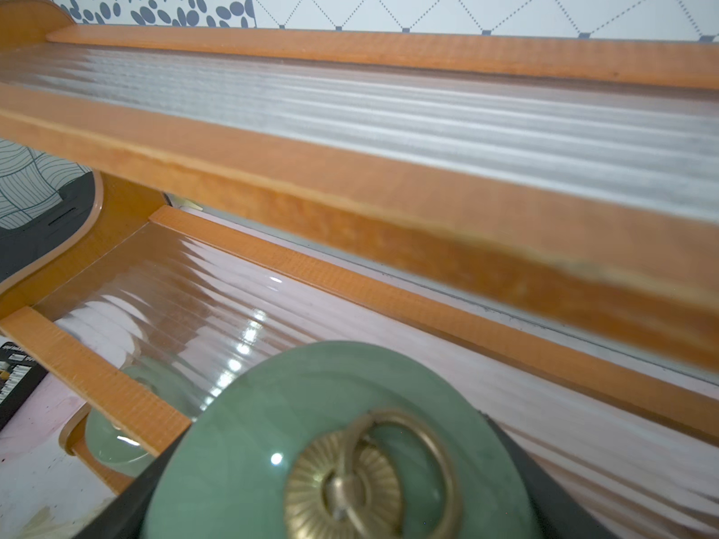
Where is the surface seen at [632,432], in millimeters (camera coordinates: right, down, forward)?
(131, 74, 160)

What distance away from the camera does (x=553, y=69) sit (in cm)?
9.4

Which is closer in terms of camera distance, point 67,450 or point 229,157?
point 229,157

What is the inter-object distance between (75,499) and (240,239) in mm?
269

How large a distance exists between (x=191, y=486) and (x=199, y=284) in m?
0.188

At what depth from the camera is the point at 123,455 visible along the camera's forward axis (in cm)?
19.6

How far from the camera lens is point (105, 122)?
69 millimetres

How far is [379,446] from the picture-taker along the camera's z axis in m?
0.059

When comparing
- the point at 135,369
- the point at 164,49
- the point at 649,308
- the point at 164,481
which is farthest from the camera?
the point at 135,369

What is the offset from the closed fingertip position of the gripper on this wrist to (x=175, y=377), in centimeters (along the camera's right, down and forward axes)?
(-10.2, 1.1, 7.6)

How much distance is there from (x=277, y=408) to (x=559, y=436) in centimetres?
15.8

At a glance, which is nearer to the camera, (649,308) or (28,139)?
(649,308)

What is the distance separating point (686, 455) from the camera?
0.154 meters

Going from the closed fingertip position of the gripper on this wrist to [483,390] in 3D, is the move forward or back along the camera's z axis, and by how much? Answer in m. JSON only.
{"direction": "forward", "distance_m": 0.078}

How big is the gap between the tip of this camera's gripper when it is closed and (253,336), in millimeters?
115

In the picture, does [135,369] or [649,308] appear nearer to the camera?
[649,308]

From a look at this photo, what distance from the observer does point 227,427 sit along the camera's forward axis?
0.061 meters

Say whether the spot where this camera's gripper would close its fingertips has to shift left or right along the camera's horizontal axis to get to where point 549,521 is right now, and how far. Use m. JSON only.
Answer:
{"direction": "right", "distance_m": 0.044}

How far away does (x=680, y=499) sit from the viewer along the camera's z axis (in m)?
0.144

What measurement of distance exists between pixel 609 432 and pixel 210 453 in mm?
186

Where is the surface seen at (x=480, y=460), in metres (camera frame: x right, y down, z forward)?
(0.024, 0.036, 0.065)

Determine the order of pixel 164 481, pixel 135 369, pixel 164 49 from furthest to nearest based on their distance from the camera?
pixel 135 369 → pixel 164 49 → pixel 164 481

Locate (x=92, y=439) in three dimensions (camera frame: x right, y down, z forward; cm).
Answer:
(-19.0, 11.3, 20.1)

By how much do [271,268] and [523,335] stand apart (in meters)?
0.172

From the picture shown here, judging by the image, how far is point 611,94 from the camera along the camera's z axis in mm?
86

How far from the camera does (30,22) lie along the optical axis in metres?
0.164
